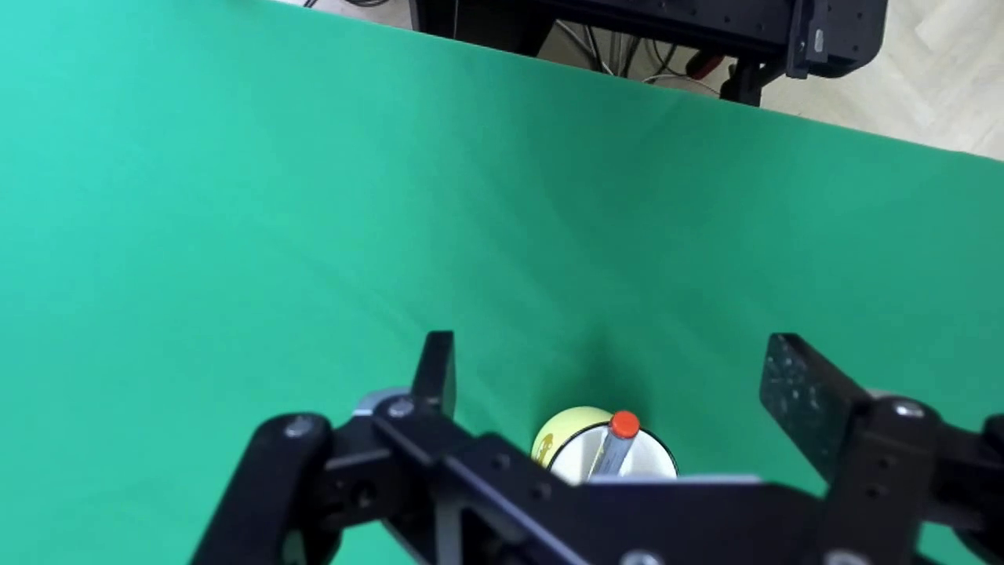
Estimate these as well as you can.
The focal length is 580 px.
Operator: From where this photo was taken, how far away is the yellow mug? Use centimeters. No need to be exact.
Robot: approximately 38 centimetres
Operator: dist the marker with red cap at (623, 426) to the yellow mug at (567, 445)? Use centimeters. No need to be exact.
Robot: approximately 4 centimetres
